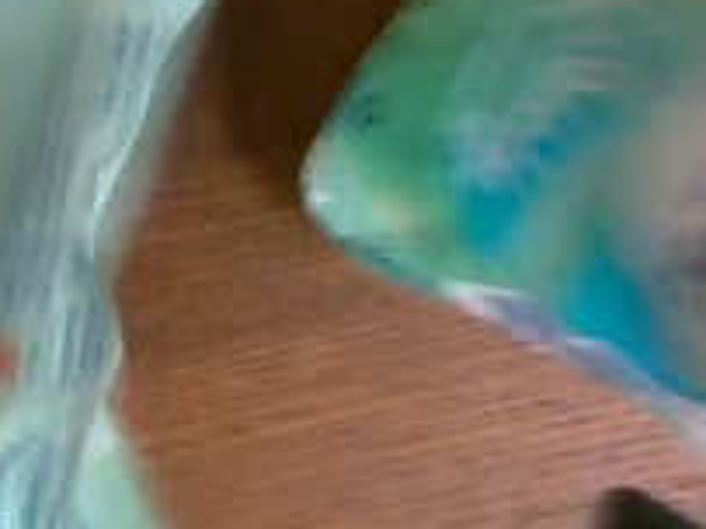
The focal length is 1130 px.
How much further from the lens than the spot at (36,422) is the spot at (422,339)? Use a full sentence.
From the camera, the spot at (422,339) is more distant than the spot at (36,422) by 64 mm.
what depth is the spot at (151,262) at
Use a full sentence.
From the viewpoint of this photo, the spot at (151,262) is 171 mm away.
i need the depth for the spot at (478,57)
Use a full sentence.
In this image, the depth of the spot at (478,57) is roughly 153 mm.
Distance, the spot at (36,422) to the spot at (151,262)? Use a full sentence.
The direct distance between the spot at (36,422) and the spot at (151,262) works out to 54 mm.
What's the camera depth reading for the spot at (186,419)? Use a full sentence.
The spot at (186,419) is at a depth of 176 mm.
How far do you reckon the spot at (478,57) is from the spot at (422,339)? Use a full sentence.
In the real scene, the spot at (478,57) and the spot at (422,339) are separated by 50 mm, point to point.
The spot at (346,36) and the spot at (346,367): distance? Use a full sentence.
The distance from the spot at (346,36) to the spot at (346,367) is 51 mm.
